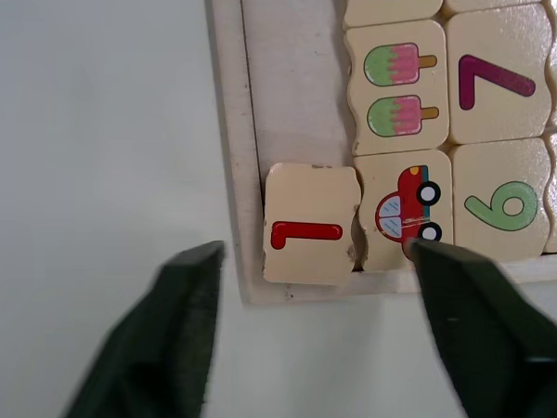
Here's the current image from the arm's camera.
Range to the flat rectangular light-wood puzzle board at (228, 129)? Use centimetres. Along the camera's viewing axis, the flat rectangular light-wood puzzle board at (228, 129) is 10.9 cm out.
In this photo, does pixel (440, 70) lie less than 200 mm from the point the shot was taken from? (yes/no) yes
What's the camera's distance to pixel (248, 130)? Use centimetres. Pixel (248, 130) lies at roughly 10.8 cm from the camera.
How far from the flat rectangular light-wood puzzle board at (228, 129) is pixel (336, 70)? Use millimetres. As the crow flies, pixel (336, 70) to the flat rectangular light-wood puzzle board at (228, 129) is 35 mm.
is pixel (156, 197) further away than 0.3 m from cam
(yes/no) no
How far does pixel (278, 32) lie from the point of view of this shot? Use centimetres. Along the camera's viewing axis, pixel (278, 32) is 10.4 cm out.
